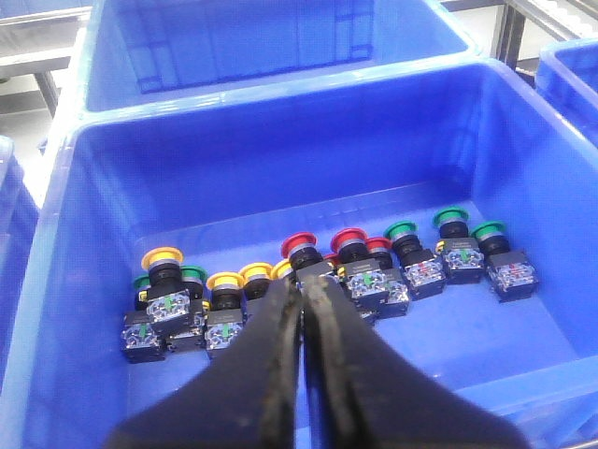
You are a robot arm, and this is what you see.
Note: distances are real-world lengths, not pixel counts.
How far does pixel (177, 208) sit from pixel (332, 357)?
0.44 m
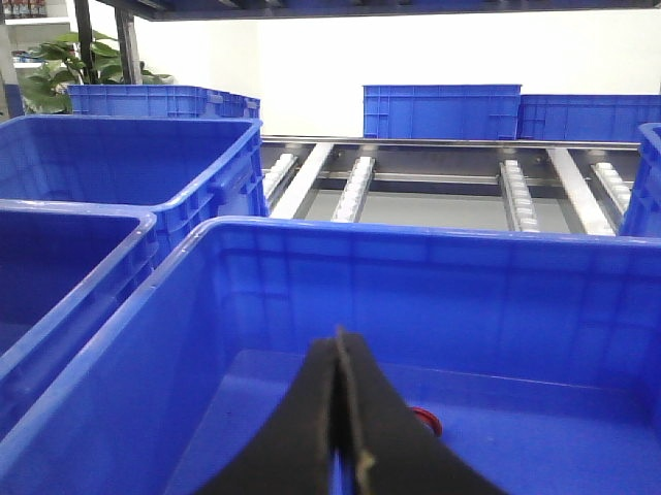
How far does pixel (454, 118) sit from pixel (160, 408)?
1.23 m
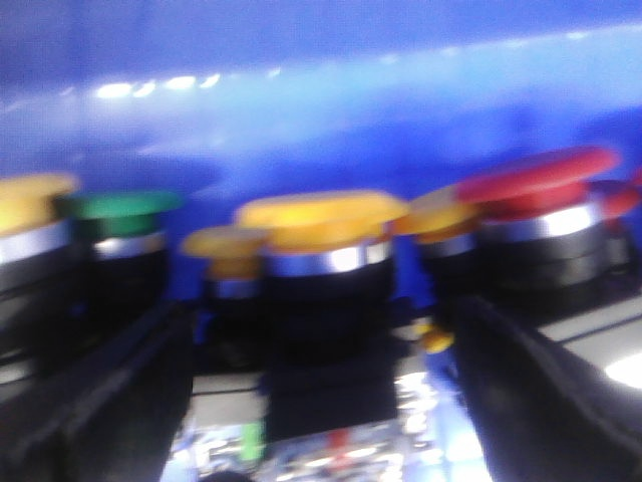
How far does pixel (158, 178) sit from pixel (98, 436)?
0.11 m
